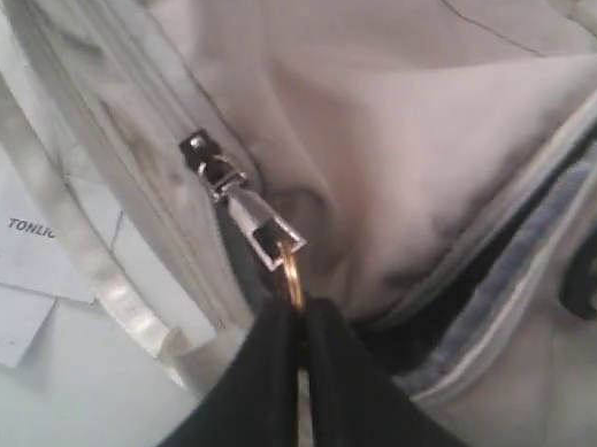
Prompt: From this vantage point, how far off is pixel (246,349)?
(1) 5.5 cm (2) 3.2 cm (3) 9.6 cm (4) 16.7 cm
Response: 3

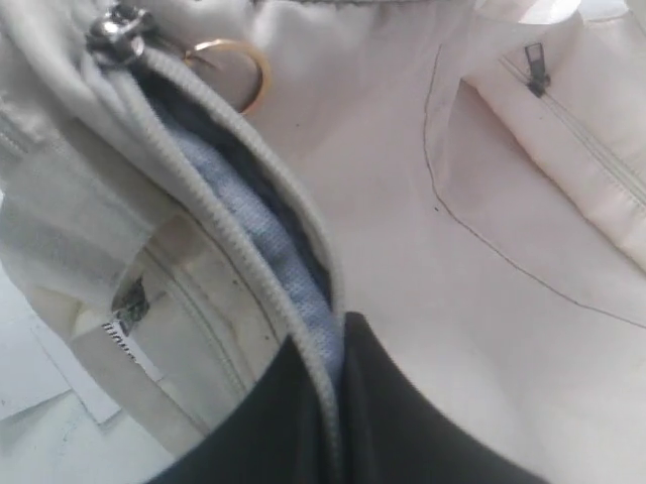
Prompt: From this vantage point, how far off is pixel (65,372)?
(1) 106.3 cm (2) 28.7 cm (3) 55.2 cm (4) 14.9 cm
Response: 2

